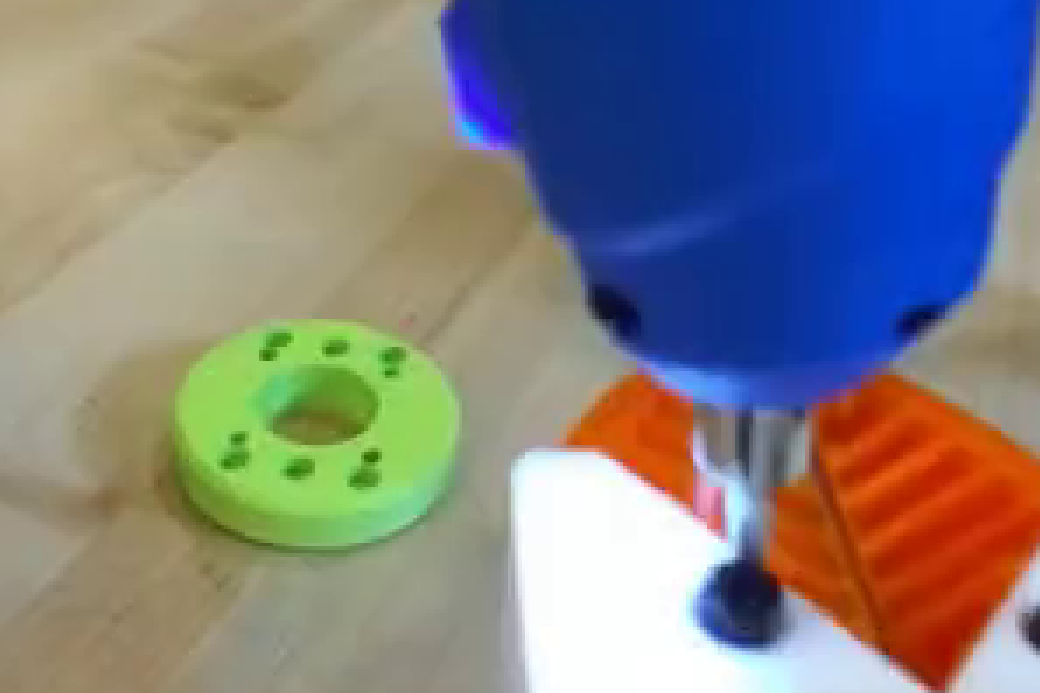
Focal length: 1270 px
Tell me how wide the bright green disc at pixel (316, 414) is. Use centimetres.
8.4 centimetres
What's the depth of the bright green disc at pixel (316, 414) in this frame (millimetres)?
408 millimetres
